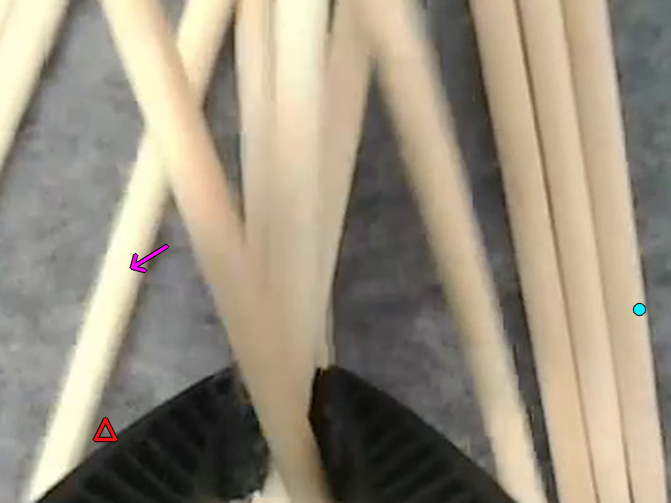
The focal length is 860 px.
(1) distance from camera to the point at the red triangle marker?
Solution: 13.8 centimetres
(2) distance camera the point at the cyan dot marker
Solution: 13.2 centimetres
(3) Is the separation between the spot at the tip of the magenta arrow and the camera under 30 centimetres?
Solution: yes
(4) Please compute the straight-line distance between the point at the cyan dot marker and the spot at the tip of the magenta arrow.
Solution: 7.7 centimetres
